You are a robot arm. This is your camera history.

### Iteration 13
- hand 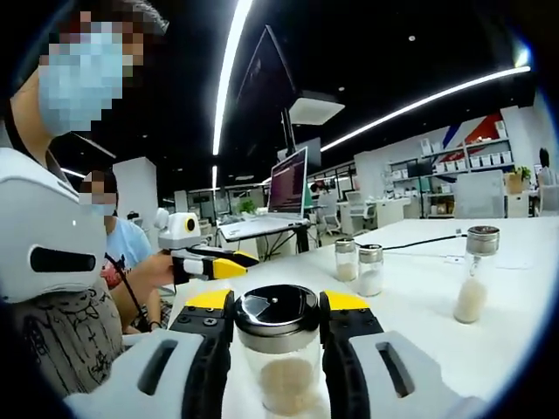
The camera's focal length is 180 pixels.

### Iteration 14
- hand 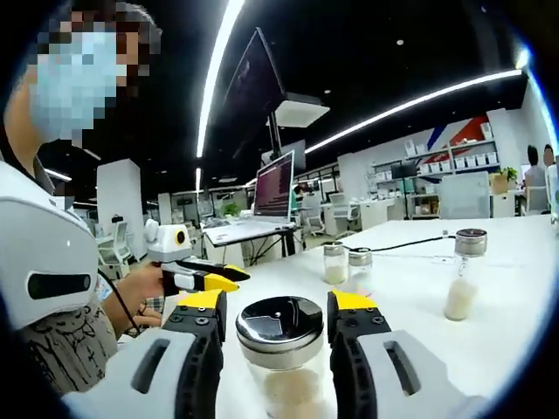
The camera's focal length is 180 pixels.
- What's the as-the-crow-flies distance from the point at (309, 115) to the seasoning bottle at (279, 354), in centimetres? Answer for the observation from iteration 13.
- 358.6 cm

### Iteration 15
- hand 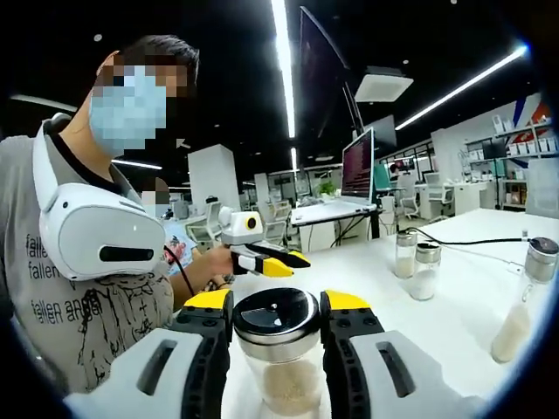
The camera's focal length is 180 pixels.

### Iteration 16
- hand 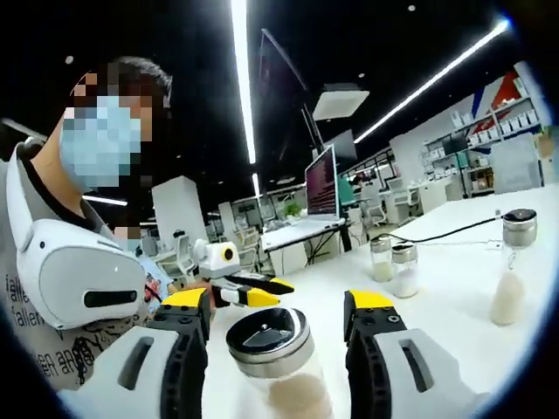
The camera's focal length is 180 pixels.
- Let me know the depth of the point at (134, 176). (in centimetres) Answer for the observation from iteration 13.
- 359.9 cm
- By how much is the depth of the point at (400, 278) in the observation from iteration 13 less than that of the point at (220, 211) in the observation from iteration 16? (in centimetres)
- 499.0 cm
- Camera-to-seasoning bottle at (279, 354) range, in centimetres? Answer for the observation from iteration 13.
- 7.6 cm
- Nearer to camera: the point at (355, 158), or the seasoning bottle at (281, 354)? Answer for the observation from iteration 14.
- the seasoning bottle at (281, 354)
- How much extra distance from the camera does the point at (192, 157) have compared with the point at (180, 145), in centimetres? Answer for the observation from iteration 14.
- 79.5 cm
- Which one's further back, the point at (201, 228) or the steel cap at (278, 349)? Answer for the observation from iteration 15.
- the point at (201, 228)
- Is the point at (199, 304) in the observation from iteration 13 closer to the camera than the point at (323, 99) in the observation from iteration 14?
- yes
